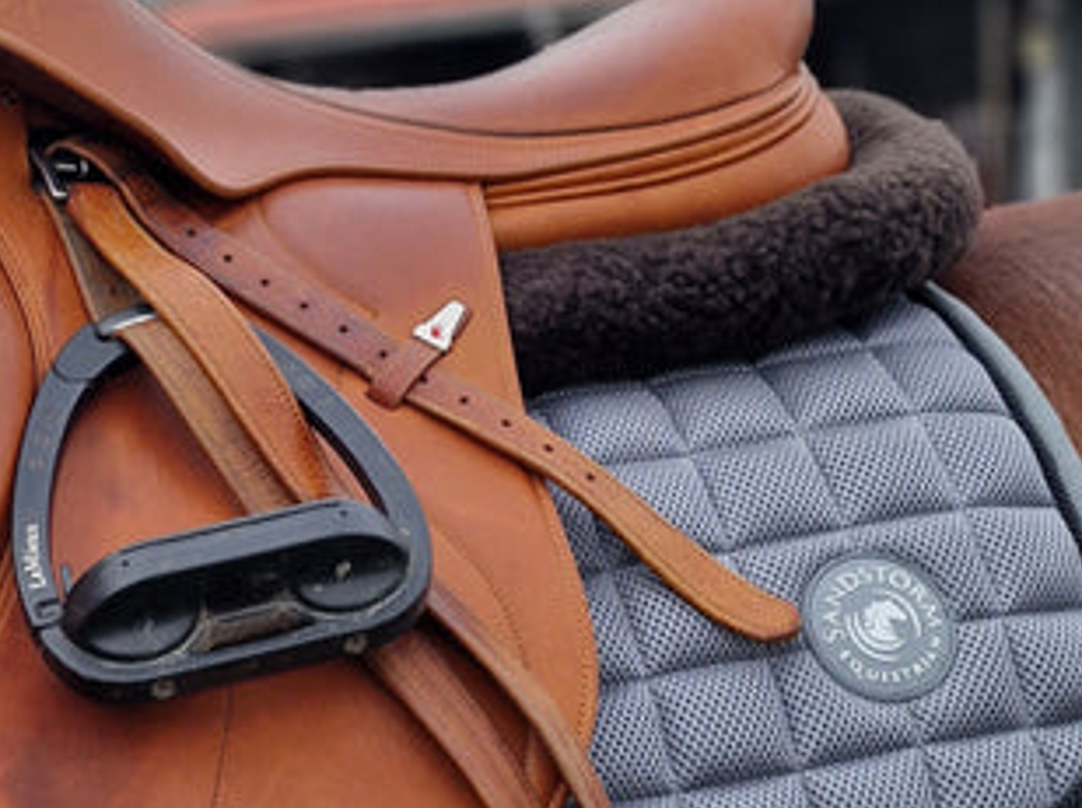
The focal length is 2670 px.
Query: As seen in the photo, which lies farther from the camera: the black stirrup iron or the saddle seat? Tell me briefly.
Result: The saddle seat, it's more distant.
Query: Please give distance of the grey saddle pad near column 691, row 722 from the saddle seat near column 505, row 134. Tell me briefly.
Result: I get 23.8 cm.
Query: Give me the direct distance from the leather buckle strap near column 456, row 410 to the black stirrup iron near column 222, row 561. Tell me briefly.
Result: It comes to 12.8 cm.
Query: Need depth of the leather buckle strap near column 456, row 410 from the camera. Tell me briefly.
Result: 93.3 cm.
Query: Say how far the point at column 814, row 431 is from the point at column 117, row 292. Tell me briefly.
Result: It's about 27.2 cm.
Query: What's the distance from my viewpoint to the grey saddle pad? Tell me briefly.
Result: Maybe 93.4 cm.
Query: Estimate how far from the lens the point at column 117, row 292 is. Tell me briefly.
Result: 93.0 cm or so.
